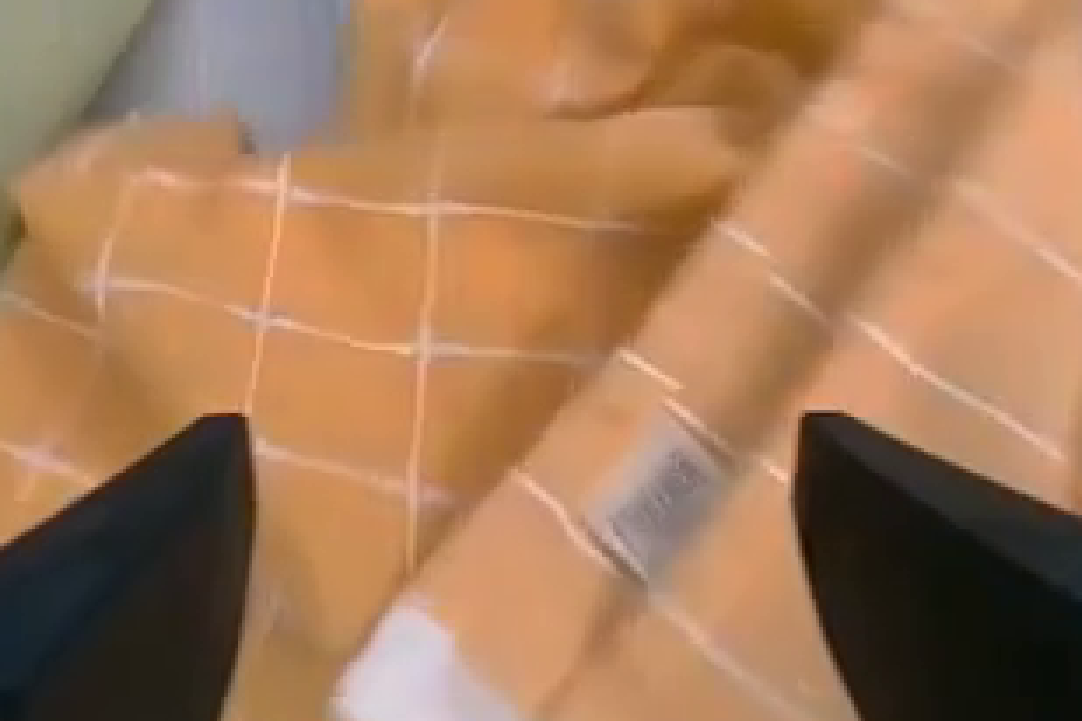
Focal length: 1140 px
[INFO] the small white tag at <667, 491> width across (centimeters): 1.7
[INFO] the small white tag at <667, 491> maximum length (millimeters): 27
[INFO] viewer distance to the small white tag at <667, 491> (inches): 8.5
